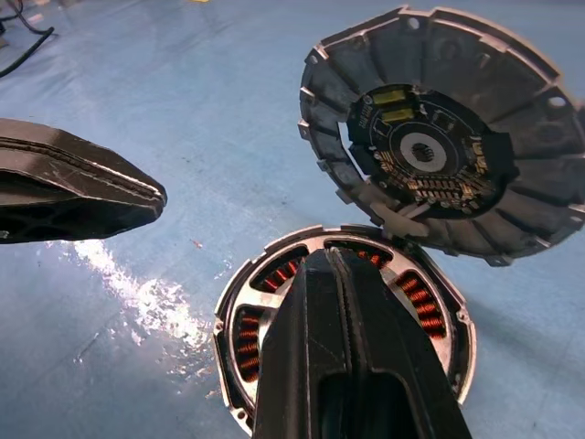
Tell me the distance from the viewpoint to the spot at pixel 287,315. Reply in plain English.
The spot at pixel 287,315 sits 2.9 inches from the camera.

Which one is more in the foreground, the spot at pixel 110,372 or the spot at pixel 217,71? Reply in plain English.
Between the spot at pixel 110,372 and the spot at pixel 217,71, the one more in the foreground is the spot at pixel 110,372.

What's the camera depth reading for the spot at pixel 64,302? Reply in plain English.
The distance from the camera to the spot at pixel 64,302 comes out to 8.1 inches.

Farther one, the spot at pixel 418,144 or the spot at pixel 139,29? Reply in plain English.
For the spot at pixel 418,144 versus the spot at pixel 139,29, the deeper object is the spot at pixel 139,29.

In three-dimensional space, how far apart are the spot at pixel 139,29 and the spot at pixel 110,372? Reply in plain English.
The spot at pixel 139,29 and the spot at pixel 110,372 sit about 20.6 inches from each other.

From where this photo was taken, how far away is the spot at pixel 556,168? Reply in plain English.
The range from the camera to the spot at pixel 556,168 is 3.4 inches.

Distance, the spot at pixel 418,144 to the spot at pixel 556,168? Reply in plain English.
The distance from the spot at pixel 418,144 to the spot at pixel 556,168 is 1.4 inches.

